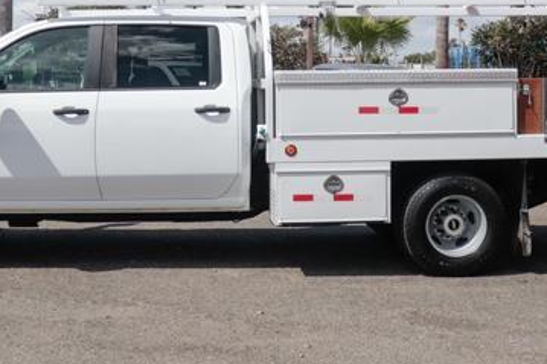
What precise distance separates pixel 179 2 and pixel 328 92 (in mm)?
1591

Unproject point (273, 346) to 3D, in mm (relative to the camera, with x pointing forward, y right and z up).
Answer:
(6078, -2, -934)

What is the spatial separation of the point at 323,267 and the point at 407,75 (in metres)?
1.72

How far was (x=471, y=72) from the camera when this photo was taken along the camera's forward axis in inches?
308

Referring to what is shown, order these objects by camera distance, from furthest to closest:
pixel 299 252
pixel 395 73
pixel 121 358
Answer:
pixel 299 252 > pixel 395 73 > pixel 121 358

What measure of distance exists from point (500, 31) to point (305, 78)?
14352 mm

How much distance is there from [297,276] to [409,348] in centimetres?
205

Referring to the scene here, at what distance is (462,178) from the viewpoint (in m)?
7.99

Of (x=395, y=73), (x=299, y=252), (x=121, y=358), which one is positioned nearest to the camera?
(x=121, y=358)

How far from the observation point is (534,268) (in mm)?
8429

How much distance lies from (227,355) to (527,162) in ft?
11.1

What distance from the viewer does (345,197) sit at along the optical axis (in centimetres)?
783

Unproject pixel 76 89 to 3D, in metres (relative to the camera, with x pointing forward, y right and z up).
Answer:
(7.86, -1.47, 0.70)

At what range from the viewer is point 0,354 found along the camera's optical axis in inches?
229

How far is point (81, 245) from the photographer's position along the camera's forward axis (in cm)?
922

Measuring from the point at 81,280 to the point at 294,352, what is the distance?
2.38 m

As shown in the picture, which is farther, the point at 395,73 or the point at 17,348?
the point at 395,73

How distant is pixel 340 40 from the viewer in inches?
862

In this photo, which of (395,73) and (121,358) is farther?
(395,73)

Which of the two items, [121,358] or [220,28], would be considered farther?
[220,28]

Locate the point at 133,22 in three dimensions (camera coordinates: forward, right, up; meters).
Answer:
(7.99, -1.07, 1.22)

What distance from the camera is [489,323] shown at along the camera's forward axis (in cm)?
669

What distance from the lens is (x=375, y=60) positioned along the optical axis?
2219cm
